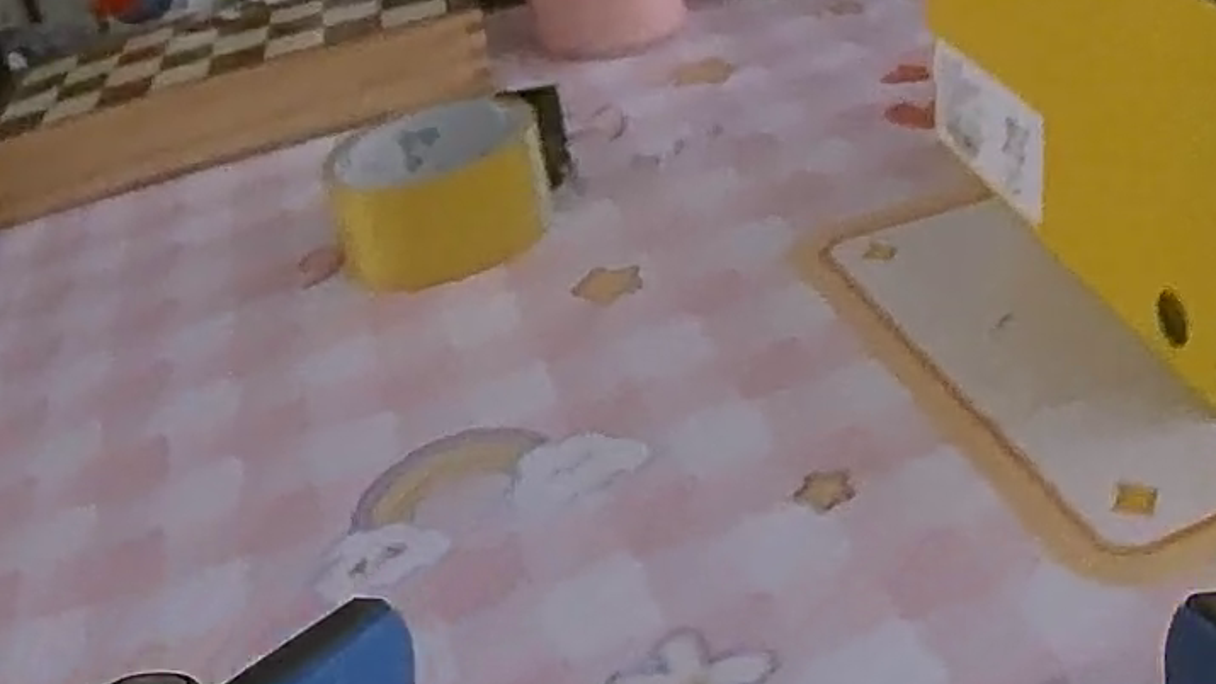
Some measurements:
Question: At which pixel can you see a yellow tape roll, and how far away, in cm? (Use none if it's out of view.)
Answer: 434,194, 45.3 cm

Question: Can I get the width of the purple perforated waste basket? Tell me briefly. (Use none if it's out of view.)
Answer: none

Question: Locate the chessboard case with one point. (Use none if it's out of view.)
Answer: 227,92

